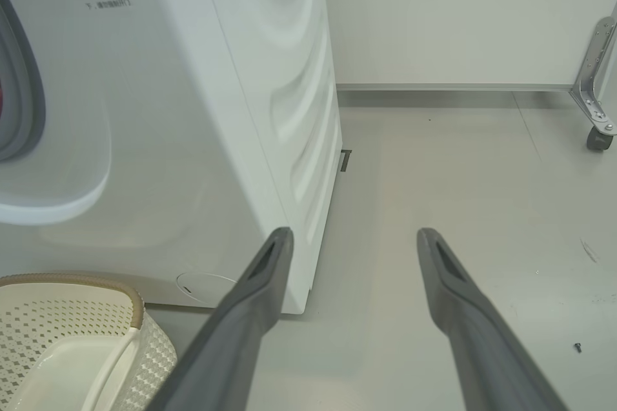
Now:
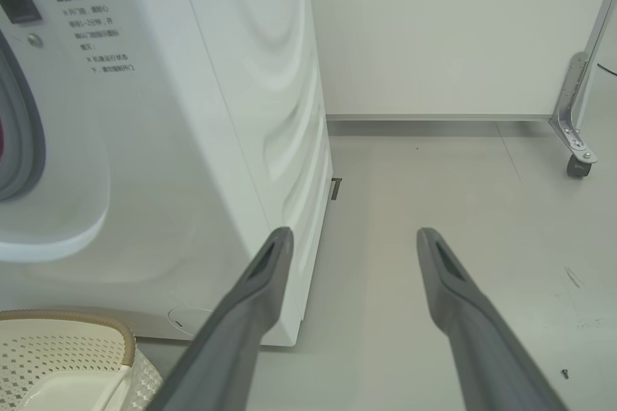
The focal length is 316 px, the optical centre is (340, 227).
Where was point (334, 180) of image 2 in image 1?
[344, 151]
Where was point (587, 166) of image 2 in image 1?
[609, 138]
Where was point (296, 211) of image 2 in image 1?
[304, 182]
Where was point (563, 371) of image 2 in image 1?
[575, 345]
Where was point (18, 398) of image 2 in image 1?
[32, 361]
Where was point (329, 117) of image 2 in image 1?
[340, 86]
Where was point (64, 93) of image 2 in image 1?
[61, 39]
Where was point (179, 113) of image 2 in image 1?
[179, 57]
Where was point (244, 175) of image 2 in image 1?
[249, 132]
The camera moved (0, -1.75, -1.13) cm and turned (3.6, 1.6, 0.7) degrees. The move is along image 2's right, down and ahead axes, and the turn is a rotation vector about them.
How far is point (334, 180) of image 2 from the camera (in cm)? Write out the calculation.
In image 1: (344, 151)
Lens distortion: small
Corrected for the turn = (344, 151) rotated by (-3.6, -1.6, -0.7) degrees = (334, 172)
Disparity in y = 172 - 180 = -8 px, too small to triangulate
Estimated depth ~ 83.9 cm
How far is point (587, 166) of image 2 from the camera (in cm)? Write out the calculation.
In image 1: (609, 138)
Lens distortion: too large to triangulate
Estimated depth ~ 71.3 cm
